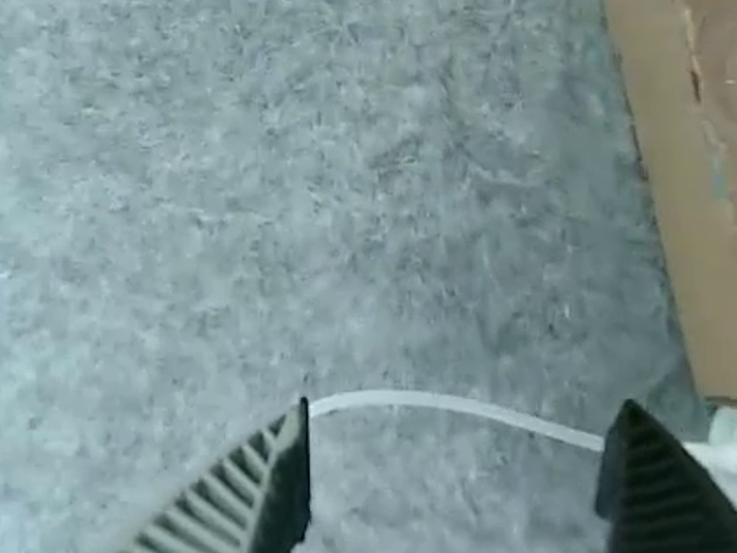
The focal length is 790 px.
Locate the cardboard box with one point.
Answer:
(683, 193)

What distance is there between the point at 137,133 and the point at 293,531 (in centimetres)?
13.1

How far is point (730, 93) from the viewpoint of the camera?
0.678 feet

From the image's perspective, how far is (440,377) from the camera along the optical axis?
0.192m

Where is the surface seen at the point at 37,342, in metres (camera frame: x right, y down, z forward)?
(-0.085, 0.017, 0.207)

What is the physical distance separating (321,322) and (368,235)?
0.082ft

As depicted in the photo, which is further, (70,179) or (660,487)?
(70,179)

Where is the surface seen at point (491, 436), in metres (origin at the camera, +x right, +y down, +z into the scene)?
(0.029, 0.039, 0.188)

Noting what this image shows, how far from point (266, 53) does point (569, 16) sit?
79 millimetres

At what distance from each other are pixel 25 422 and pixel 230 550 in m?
0.131

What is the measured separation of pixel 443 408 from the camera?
0.623 feet

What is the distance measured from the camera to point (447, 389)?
7.52 inches

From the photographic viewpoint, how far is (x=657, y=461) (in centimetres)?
11.4

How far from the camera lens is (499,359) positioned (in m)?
0.191

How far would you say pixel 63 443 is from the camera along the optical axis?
0.665 ft

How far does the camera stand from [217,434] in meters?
0.197

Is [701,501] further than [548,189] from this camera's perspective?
No
